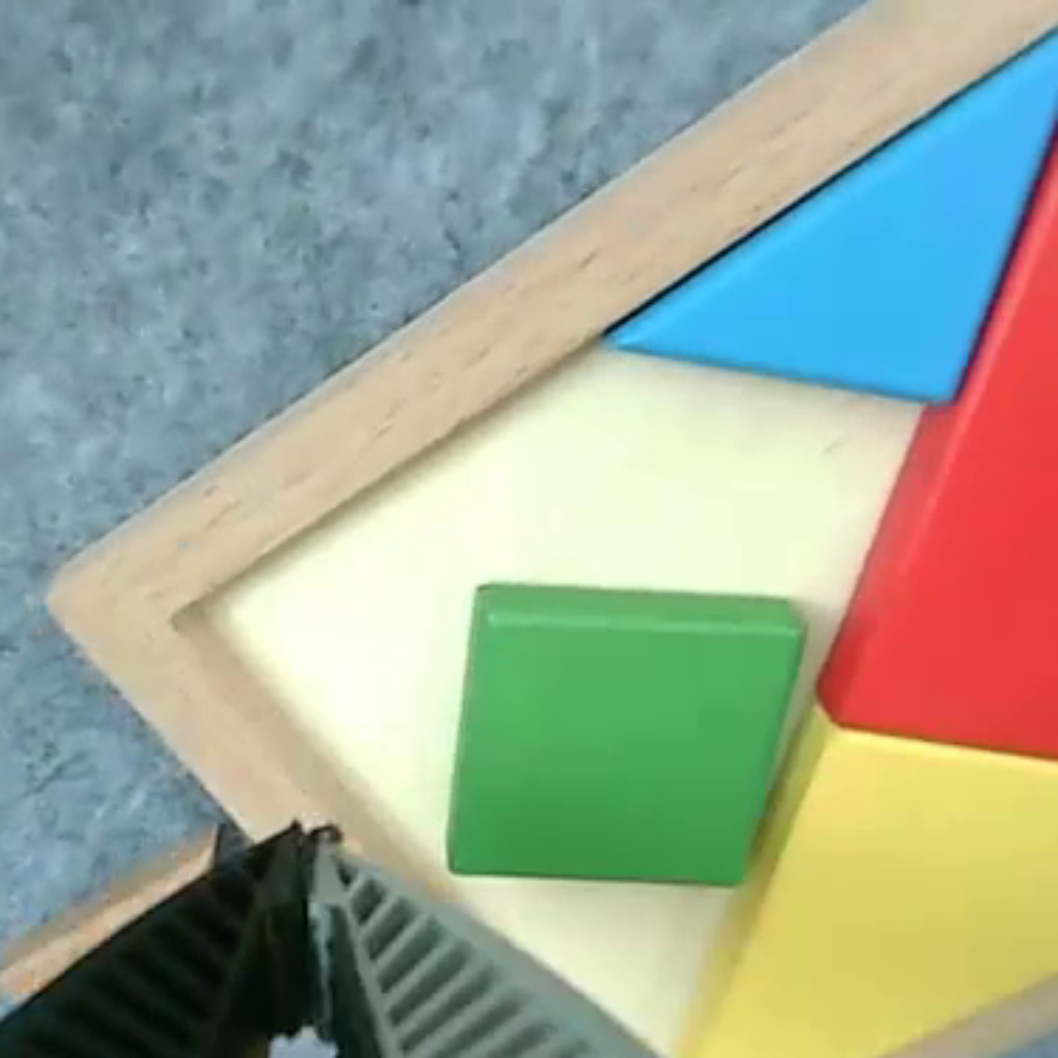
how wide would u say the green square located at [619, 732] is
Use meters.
0.037 m

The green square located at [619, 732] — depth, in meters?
0.141 m

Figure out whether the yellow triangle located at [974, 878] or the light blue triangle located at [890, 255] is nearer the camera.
the light blue triangle

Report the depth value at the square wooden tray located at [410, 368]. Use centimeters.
12.4 cm

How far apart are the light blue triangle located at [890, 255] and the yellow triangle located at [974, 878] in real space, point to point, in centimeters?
7.5 cm

